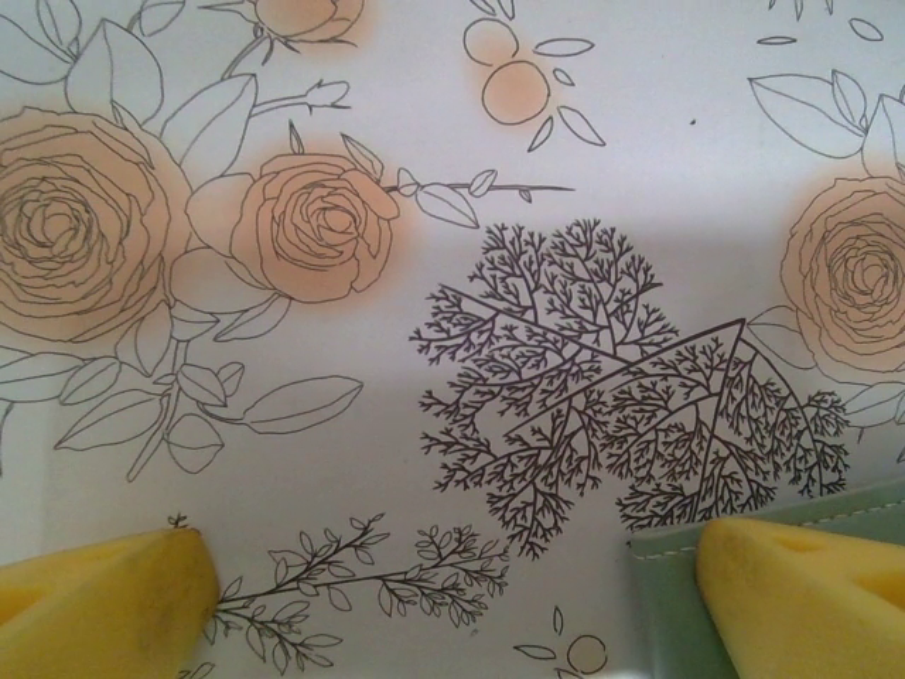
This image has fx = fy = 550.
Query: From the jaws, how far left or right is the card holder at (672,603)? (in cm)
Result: 3.7 centimetres right
